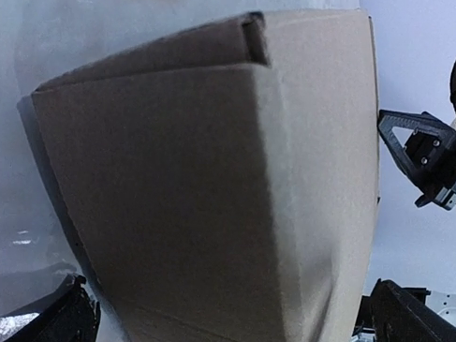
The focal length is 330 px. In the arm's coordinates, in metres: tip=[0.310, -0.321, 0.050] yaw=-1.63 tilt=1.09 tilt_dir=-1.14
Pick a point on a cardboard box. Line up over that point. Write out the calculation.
Cardboard box: at (213, 150)
Where the gripper would land: (135, 276)
Gap right in the picture ≈ -0.033 m (as if seen from straight overhead; perspective puts the point's pixel right of the landing spot)
Gap up in the picture ≈ 0.050 m
Picture right, in the arm's axes = (cos(yaw), sin(yaw)) = (cos(-1.63), sin(-1.63)) = (-0.059, -0.998)
Picture up, in the arm's axes = (-sin(yaw), cos(yaw)) = (0.998, -0.059)
Move = gap right · picture right + gap up · picture up = -0.033 · (-0.059, -0.998) + 0.050 · (0.998, -0.059) = (0.052, 0.030) m
New position = tip + move = (0.310, -0.321) + (0.052, 0.030) = (0.362, -0.291) m
Length of the move = √(0.052² + 0.030²) = 0.060 m
Lined up before moving (within 0.02 m)? 0.060 ≥ 0.02, so no
